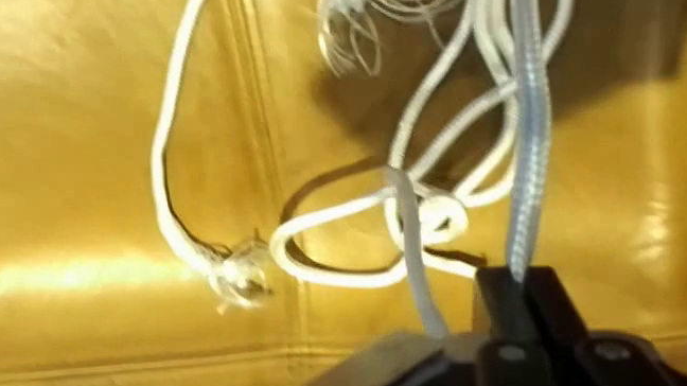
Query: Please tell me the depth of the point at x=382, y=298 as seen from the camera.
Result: Around 401 mm
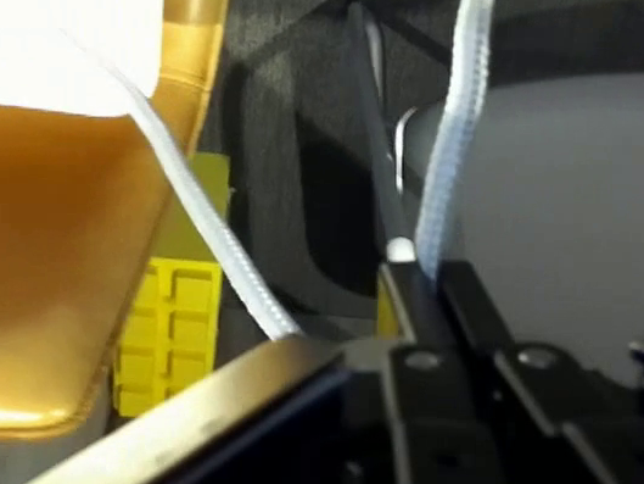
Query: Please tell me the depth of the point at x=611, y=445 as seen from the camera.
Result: Around 102 mm
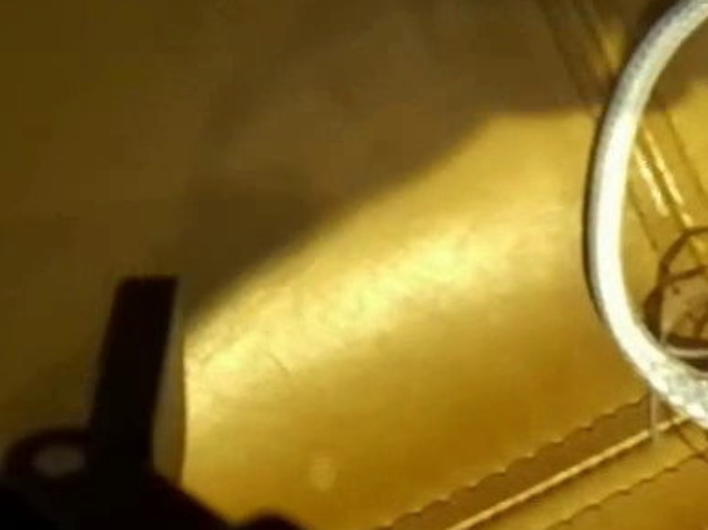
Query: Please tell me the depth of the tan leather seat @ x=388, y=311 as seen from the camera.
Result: Around 250 mm
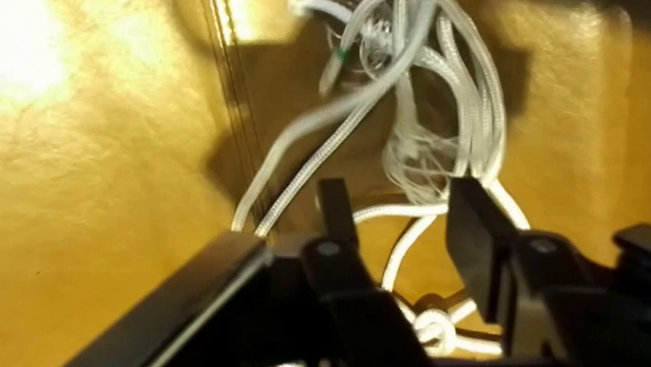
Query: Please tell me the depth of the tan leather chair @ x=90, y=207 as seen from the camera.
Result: Around 346 mm
